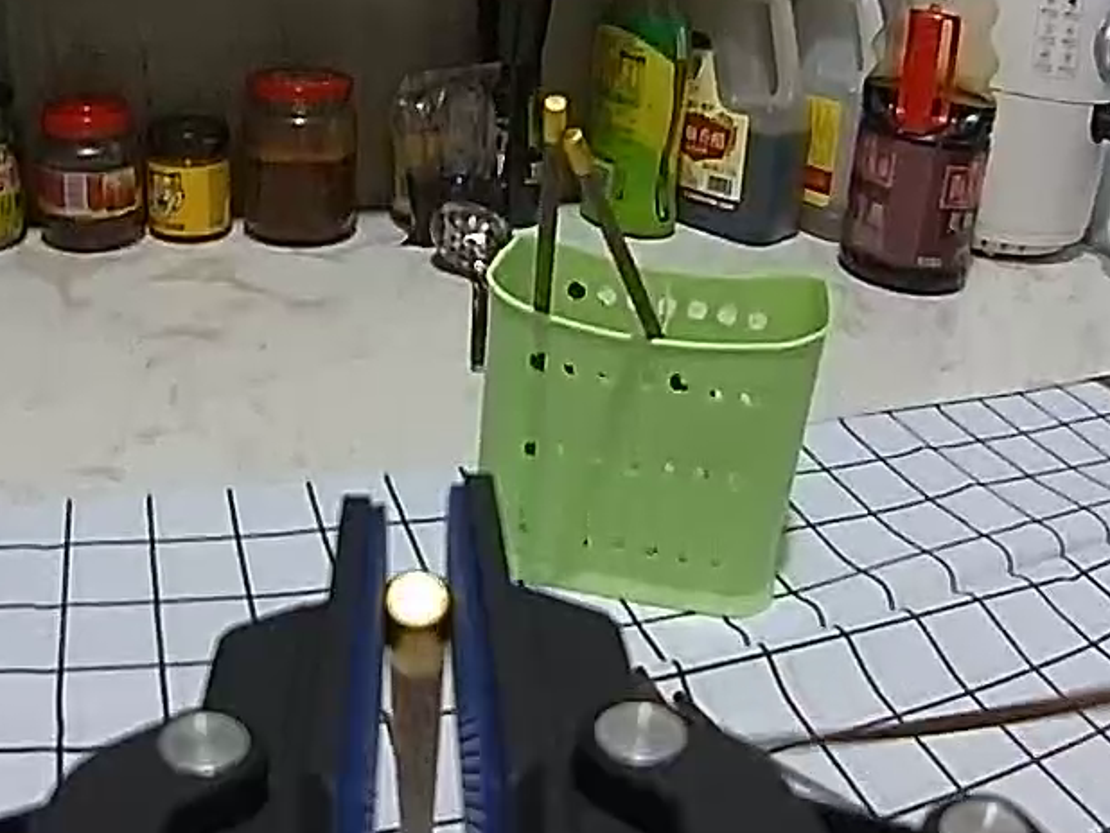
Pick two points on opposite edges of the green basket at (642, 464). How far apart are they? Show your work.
True size ≈ 13.3 cm
Opposite edges: (484, 405), (799, 448)
Size in the image = sqrt((799 - 484)^2 + (448 - 405)^2) = 318 px
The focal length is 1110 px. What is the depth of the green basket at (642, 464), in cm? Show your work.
Distance = focal length * true size / size in the image = 1110 * 13.3 / 318 = 46.4 cm
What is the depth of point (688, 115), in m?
0.933
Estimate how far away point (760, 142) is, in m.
0.898
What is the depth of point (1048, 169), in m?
0.867
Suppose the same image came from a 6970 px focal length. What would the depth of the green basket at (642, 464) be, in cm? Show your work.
Distance = focal length * true size / size in the image = 6970 * 13.3 / 318 = 291.5 cm
